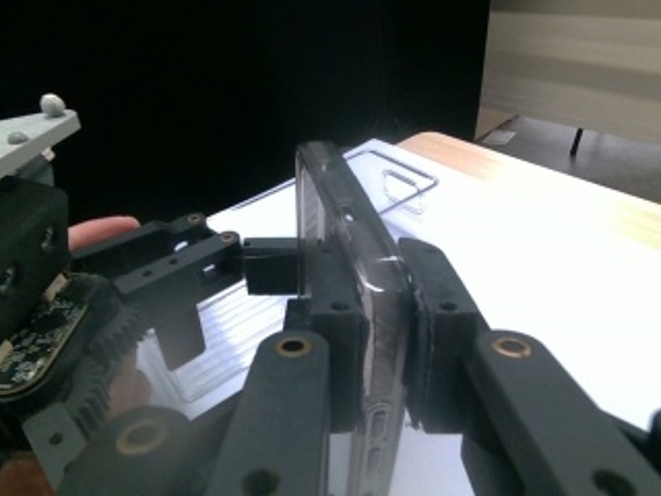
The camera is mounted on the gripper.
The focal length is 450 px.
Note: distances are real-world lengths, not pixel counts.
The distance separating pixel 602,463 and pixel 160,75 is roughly 1.074 m.
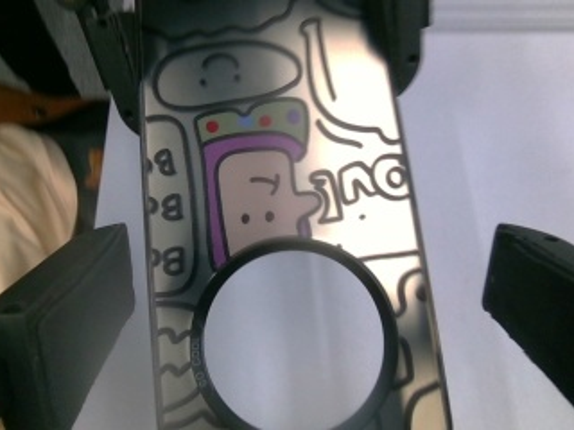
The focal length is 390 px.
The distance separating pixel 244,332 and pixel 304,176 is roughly 0.047 m.
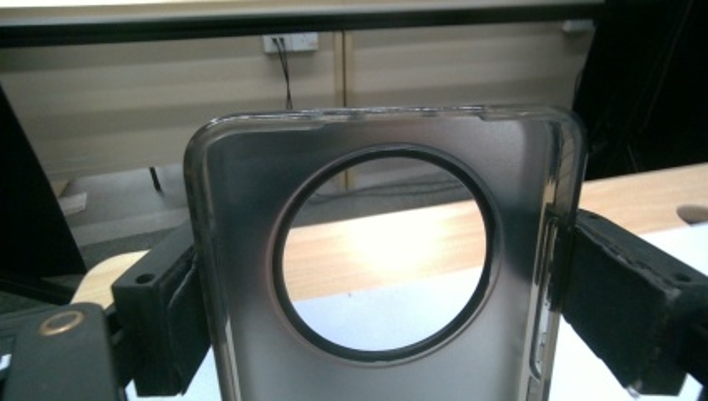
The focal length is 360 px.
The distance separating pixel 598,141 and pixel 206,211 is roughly 1.526 m.
